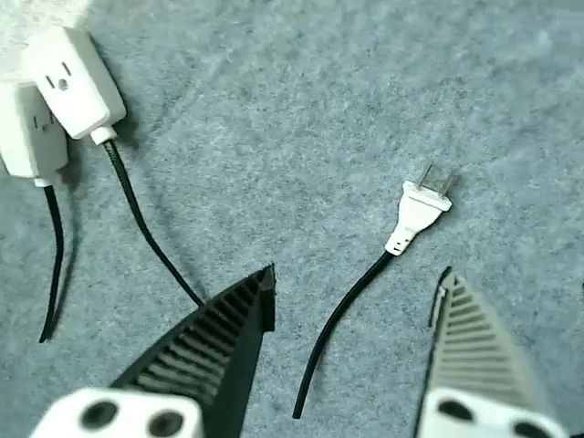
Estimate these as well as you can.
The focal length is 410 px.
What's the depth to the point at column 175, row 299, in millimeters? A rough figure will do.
269
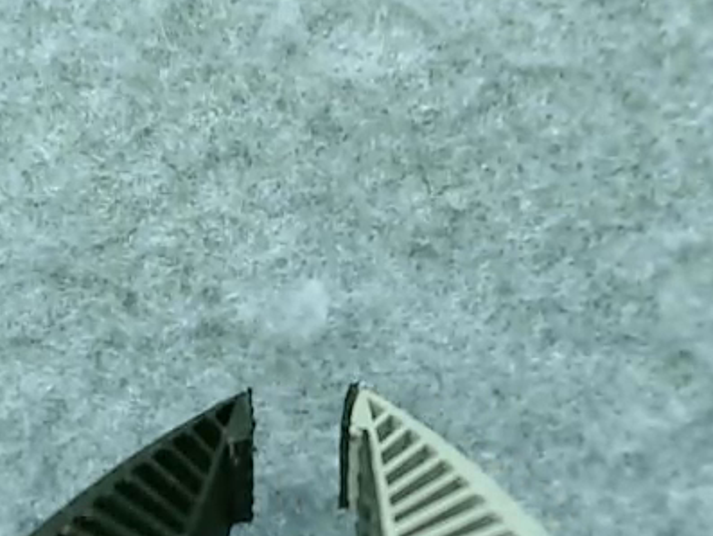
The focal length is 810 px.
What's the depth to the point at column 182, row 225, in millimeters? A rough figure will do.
141
